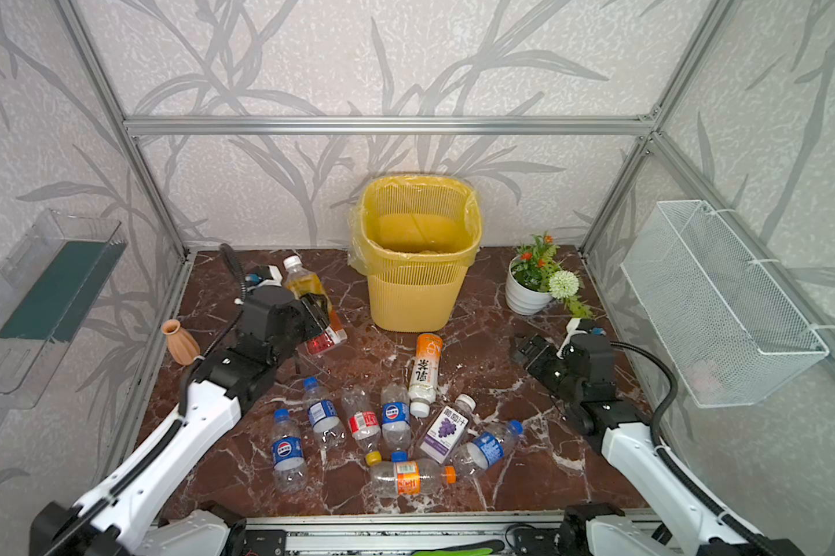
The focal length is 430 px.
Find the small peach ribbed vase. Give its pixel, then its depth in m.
(184, 348), 0.943 m
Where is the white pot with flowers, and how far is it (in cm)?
(535, 278), 105.2 cm
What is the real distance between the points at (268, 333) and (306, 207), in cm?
65.0
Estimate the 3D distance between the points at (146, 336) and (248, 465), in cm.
47.3
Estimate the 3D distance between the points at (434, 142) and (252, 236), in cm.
57.5
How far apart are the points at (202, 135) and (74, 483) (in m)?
0.779
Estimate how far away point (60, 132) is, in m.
0.798
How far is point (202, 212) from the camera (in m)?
1.168
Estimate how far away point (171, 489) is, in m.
0.461
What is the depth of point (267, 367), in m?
0.578
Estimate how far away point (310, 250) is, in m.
1.244
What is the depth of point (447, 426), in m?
0.864
